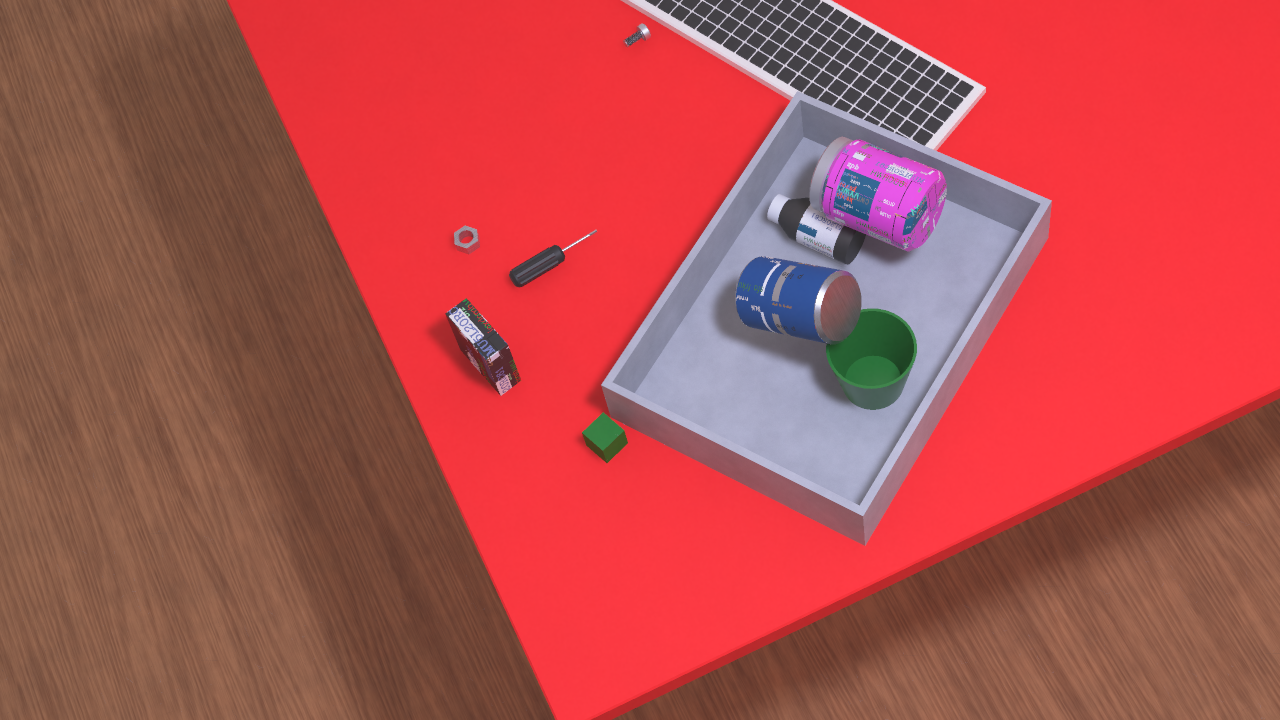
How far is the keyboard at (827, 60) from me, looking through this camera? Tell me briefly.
Close to 2.36 metres.
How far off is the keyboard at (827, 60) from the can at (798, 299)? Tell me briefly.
Roughly 0.39 metres.
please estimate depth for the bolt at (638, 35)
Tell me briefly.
Maybe 2.41 metres.
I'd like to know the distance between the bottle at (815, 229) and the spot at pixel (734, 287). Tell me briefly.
0.11 metres or so.
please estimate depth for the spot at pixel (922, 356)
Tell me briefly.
About 2.19 metres.
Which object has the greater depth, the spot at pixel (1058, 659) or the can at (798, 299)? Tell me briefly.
That's the spot at pixel (1058, 659).
